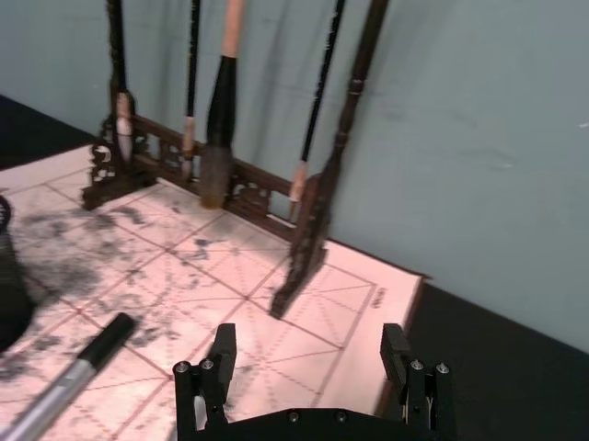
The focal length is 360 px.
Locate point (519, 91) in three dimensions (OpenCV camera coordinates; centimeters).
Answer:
(19.6, -11.2, 31.0)

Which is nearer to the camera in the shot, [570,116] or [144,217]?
[570,116]

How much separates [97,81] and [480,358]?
59.2cm

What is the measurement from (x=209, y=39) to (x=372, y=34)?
0.820 ft

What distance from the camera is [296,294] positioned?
0.34 m

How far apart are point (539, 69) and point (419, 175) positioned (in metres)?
0.13

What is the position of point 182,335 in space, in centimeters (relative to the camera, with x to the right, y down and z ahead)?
(-8.9, 9.3, 29.2)

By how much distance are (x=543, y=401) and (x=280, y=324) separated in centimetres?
22.8

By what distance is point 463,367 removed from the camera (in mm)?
312

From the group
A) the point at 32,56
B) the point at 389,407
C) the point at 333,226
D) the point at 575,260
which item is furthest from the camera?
the point at 32,56

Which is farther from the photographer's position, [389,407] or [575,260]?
[575,260]

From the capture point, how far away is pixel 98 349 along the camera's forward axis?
25.4cm

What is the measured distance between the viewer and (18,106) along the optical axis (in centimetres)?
59.2

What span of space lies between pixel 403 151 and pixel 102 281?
12.44 inches

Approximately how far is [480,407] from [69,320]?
1.090 ft

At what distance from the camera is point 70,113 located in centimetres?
57.1

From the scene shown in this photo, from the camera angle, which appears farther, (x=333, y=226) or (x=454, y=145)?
(x=333, y=226)

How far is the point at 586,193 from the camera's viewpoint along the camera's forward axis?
1.047ft

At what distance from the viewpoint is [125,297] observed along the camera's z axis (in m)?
0.31

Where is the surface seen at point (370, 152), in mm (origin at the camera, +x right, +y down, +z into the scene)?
(84, -74, 390)

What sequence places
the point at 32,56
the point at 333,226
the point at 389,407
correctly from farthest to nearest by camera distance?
the point at 32,56 > the point at 333,226 > the point at 389,407

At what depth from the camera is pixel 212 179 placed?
0.32 metres

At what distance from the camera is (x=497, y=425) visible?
273 millimetres
